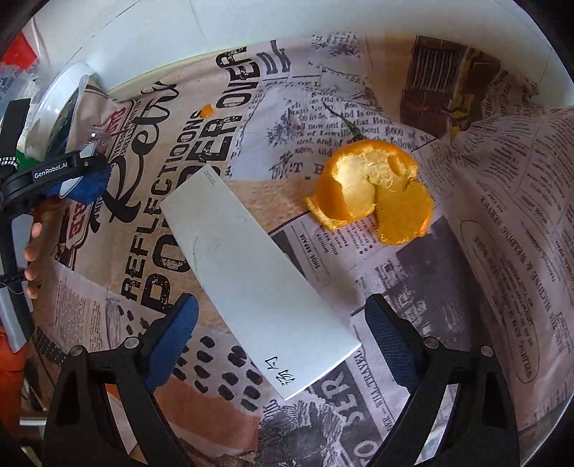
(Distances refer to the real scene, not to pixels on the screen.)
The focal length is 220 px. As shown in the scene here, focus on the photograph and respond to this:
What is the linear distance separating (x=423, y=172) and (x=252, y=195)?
0.434ft

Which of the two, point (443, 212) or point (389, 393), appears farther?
point (443, 212)

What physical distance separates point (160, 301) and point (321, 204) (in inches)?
5.07

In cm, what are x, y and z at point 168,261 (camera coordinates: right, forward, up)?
(-8.3, 14.8, -1.7)

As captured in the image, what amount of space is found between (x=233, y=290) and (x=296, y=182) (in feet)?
0.279

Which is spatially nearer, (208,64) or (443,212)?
(443,212)

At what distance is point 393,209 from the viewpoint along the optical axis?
0.397 ft

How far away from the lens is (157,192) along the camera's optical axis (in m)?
0.175

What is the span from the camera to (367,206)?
12.2 centimetres

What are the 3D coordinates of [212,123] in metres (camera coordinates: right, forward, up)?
(-0.070, 0.197, 0.116)

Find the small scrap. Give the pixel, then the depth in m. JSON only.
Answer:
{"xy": [206, 110], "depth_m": 0.207}

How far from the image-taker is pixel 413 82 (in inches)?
6.45

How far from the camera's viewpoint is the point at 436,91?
0.156 m

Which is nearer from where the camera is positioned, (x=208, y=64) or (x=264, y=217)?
(x=264, y=217)

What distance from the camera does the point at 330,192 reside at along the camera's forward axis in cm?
11.3

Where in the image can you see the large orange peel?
(377,194)

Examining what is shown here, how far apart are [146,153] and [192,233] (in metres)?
0.147

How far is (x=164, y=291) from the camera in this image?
0.140m

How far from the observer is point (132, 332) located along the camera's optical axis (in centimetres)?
13.2
